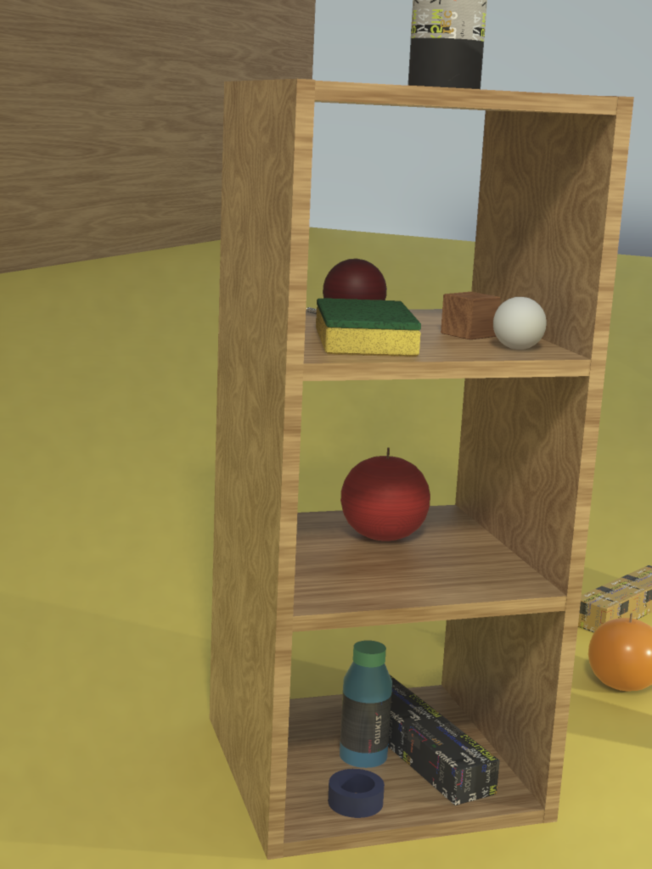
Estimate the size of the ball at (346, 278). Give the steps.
Actual size: about 5.2 cm
Opposite edges: (325, 278), (385, 280)
Apparent size = sqrt((385 - 325)^2 + (280 - 278)^2) = 60 px
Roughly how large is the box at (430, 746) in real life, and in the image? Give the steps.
Actual size: about 12.2 cm
Opposite edges: (390, 715), (492, 794)
Apparent size = sqrt((492 - 390)^2 + (794 - 715)^2) = 129 px
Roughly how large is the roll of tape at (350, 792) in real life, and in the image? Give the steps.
Actual size: about 4.7 cm
Opposite edges: (329, 791), (383, 794)
Apparent size = sqrt((383 - 329)^2 + (794 - 791)^2) = 54 px
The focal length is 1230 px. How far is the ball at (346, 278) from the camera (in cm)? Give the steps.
Distance from the camera = focal length * actual size / apparent size = 1230 * 5.2 / 60 = 106.6 cm
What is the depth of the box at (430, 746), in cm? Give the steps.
Distance from the camera = focal length * actual size / apparent size = 1230 * 12.2 / 129 = 116.3 cm
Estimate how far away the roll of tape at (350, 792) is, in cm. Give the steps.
Distance from the camera = focal length * actual size / apparent size = 1230 * 4.7 / 54 = 107.1 cm
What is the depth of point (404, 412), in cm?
253.5
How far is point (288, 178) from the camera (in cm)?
88.0
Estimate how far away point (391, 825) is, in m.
1.042
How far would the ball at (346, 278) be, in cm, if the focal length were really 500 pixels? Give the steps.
Distance from the camera = focal length * actual size / apparent size = 500 * 5.2 / 60 = 43.3 cm
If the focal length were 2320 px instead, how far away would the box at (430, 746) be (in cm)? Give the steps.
Distance from the camera = focal length * actual size / apparent size = 2320 * 12.2 / 129 = 219.4 cm
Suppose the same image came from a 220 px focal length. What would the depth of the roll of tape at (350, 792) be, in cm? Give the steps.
Distance from the camera = focal length * actual size / apparent size = 220 * 4.7 / 54 = 19.1 cm
